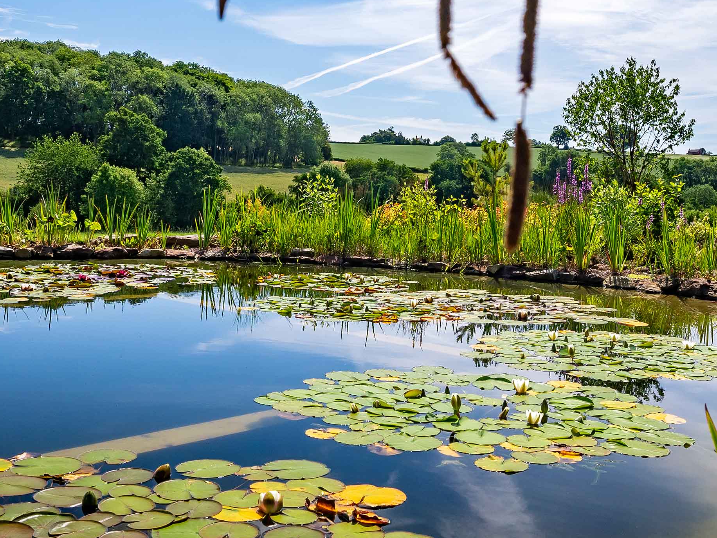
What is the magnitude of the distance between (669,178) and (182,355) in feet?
30.1

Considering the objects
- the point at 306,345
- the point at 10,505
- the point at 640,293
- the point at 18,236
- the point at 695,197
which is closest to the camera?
the point at 10,505

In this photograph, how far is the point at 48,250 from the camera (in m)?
8.71

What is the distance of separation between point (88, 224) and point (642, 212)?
6.71 m

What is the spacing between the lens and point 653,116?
1500 cm

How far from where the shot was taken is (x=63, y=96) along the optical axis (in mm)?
38193

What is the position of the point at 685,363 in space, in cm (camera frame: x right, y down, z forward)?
(176, 50, 401)

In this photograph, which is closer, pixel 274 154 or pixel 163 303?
pixel 163 303

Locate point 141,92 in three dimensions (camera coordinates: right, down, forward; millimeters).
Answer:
(-12548, -10214, 41266)

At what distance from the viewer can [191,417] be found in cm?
286

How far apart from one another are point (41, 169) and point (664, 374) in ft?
45.8

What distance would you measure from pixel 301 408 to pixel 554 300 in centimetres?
377

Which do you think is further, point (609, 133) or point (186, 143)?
point (186, 143)

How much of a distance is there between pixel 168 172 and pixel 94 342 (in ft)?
34.0

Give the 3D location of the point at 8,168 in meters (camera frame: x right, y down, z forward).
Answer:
(-14.15, -4.08, 28.80)

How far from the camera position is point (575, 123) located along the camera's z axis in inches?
621

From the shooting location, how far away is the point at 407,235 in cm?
859

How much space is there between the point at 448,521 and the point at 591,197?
722 cm

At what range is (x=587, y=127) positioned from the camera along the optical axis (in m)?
15.6

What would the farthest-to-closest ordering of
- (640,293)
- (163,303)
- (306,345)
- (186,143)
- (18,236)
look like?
(186,143) > (18,236) > (640,293) > (163,303) > (306,345)

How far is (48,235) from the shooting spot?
9028mm

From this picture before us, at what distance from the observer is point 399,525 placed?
1.99 meters

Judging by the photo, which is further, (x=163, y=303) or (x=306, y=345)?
(x=163, y=303)
